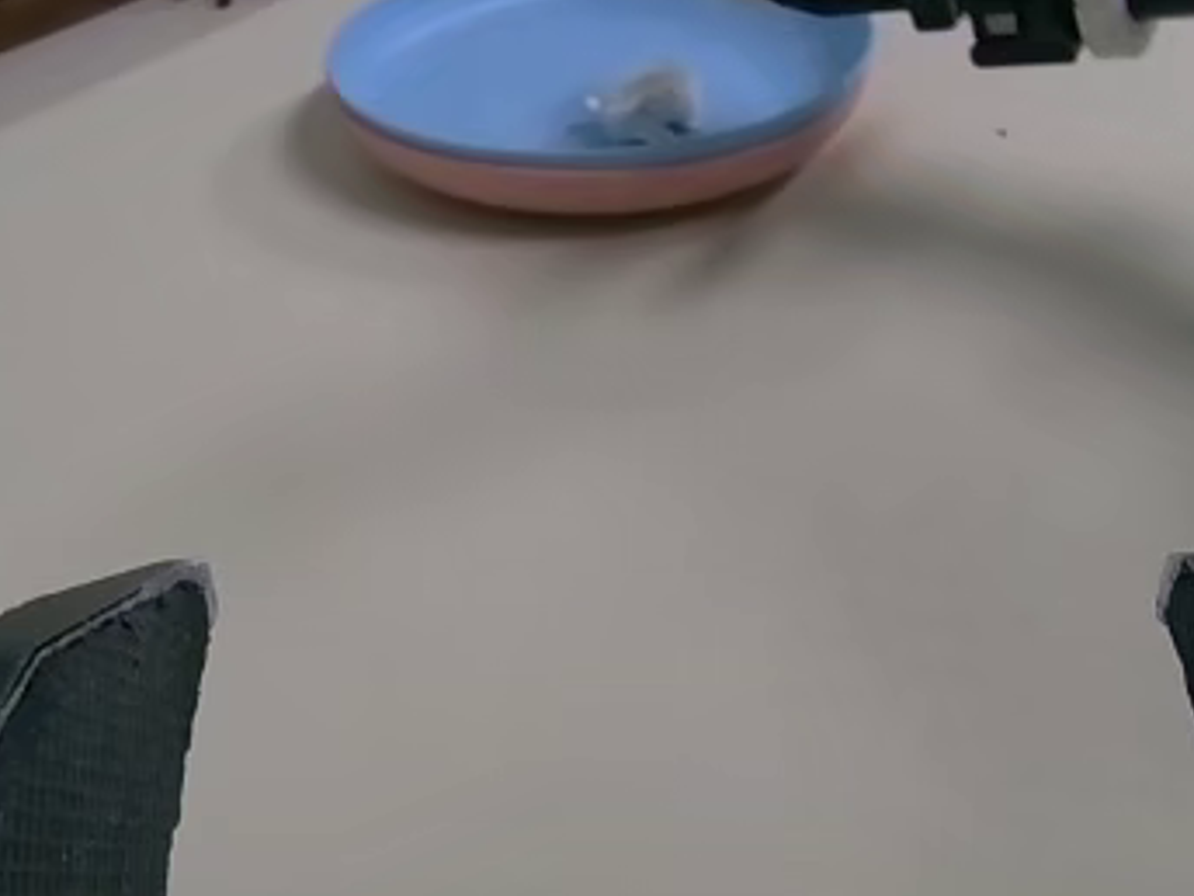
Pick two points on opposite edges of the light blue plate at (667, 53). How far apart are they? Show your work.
Physical size ≈ 18.9 cm
Endpoints: (331, 53), (869, 53)
Size in the image = 869 − 331 = 538 px
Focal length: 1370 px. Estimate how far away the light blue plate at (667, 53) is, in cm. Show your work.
Depth = focal length × physical size / size in the image = 1370 × 18.9 / 538 = 48.1 cm
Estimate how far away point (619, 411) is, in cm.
34.9
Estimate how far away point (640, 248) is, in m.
0.420
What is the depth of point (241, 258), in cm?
42.7
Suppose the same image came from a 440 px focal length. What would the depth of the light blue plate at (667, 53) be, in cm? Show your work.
Depth = focal length × physical size / size in the image = 440 × 18.9 / 538 = 15.5 cm
